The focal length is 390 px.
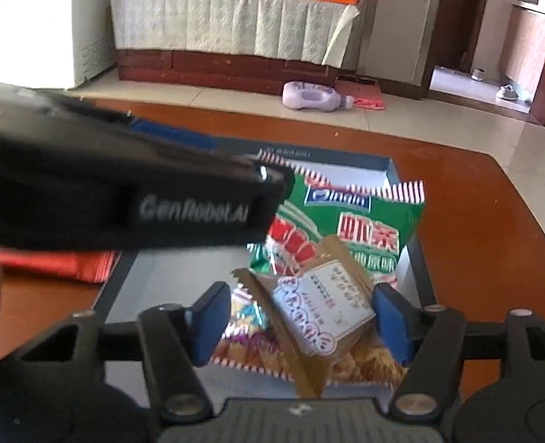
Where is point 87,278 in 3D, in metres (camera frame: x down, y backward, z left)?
(0.038, -0.230, 0.118)

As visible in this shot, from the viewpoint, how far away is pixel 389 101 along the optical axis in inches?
79.04

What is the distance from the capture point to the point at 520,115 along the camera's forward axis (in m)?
2.177

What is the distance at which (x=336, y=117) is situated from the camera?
170.1 cm

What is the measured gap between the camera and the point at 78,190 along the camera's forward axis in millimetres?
73

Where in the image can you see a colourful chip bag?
[253, 336]

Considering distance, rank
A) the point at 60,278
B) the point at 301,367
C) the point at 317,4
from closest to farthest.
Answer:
the point at 301,367 < the point at 60,278 < the point at 317,4

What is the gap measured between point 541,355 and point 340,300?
2.56 inches

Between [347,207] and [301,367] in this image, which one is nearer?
[301,367]

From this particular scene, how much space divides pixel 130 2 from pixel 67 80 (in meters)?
0.501

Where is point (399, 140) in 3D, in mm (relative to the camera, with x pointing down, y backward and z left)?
(-97, -449, -152)

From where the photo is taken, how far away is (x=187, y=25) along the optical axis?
66.07 inches

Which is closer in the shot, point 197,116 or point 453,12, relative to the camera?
point 197,116

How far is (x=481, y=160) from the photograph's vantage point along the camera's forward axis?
16.98 inches

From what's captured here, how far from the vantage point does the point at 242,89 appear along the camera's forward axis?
1861mm

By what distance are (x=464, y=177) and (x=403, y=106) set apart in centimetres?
172.2

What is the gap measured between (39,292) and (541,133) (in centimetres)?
256.7

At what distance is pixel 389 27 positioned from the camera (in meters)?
1.884
